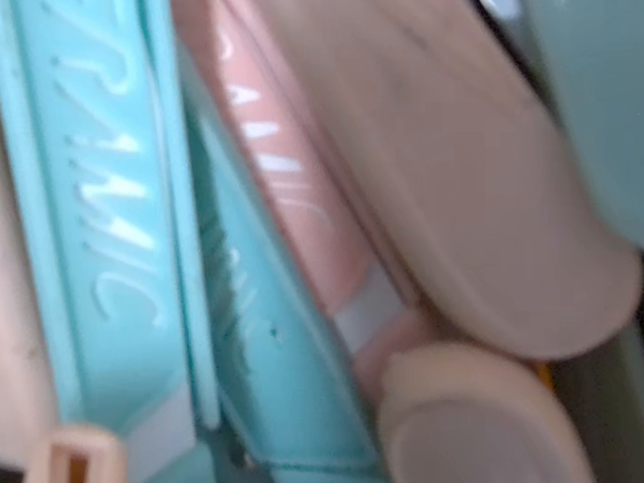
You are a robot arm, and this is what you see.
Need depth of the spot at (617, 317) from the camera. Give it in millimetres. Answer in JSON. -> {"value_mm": 89}
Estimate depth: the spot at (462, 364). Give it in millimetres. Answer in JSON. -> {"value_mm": 88}
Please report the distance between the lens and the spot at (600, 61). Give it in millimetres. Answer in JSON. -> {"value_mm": 78}
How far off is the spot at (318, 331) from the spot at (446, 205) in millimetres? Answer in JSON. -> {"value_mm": 22}
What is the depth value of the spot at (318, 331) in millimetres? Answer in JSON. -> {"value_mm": 86}
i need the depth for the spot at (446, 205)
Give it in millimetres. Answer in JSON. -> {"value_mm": 81}
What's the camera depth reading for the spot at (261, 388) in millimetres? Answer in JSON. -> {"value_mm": 89}
